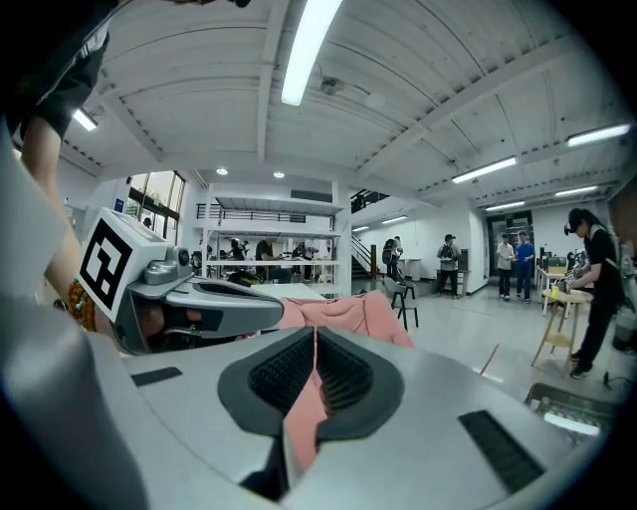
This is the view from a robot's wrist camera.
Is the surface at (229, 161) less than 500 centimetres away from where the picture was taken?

yes

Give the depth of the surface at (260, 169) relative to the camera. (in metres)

Estimated at 2.444 metres.

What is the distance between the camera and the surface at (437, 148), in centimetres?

186.1 centimetres, roughly.

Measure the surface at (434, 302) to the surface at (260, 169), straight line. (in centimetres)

Roughly 476.0 centimetres.

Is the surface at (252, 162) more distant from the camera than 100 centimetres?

yes

